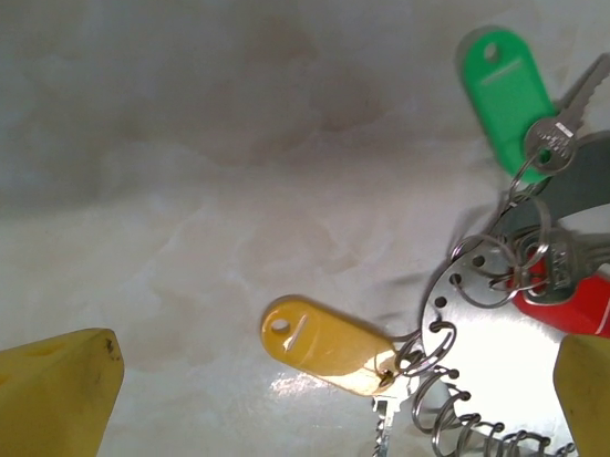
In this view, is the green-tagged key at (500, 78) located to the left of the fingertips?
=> No.
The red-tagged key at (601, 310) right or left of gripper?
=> right
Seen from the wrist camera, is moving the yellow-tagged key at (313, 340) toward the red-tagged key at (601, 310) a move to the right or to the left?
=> right
